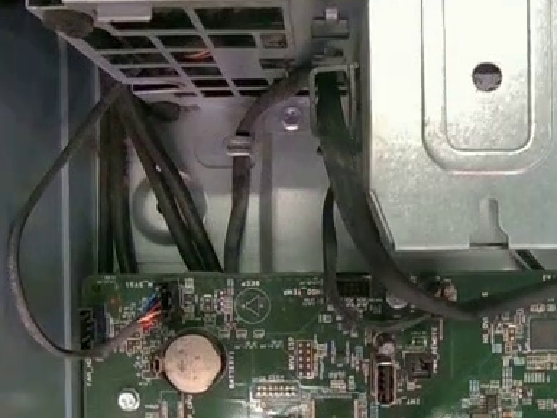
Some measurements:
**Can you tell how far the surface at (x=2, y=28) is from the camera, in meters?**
0.166 m

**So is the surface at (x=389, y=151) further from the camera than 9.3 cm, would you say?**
yes

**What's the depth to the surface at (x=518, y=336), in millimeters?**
193 mm

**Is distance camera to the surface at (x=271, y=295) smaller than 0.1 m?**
no

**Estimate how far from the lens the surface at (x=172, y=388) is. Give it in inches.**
7.9 in

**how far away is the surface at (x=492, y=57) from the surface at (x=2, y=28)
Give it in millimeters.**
131 mm

